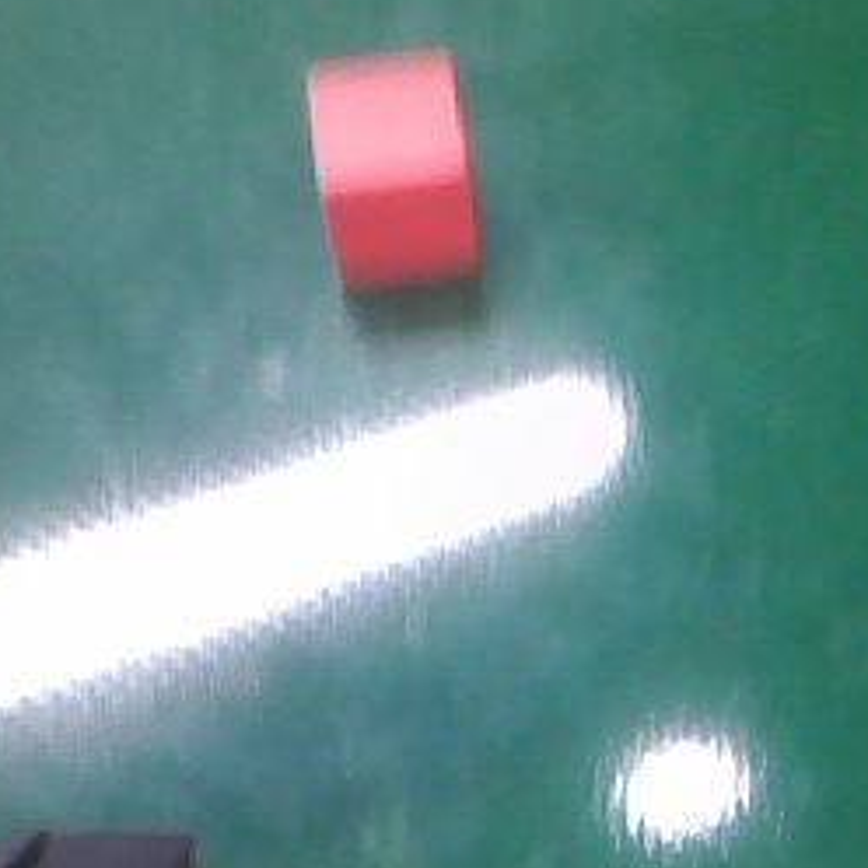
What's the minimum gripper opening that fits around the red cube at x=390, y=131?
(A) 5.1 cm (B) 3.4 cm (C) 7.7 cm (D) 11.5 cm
(B)
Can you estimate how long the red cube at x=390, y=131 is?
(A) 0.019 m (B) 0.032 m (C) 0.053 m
(C)
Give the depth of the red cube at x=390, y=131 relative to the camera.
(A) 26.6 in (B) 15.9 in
(B)
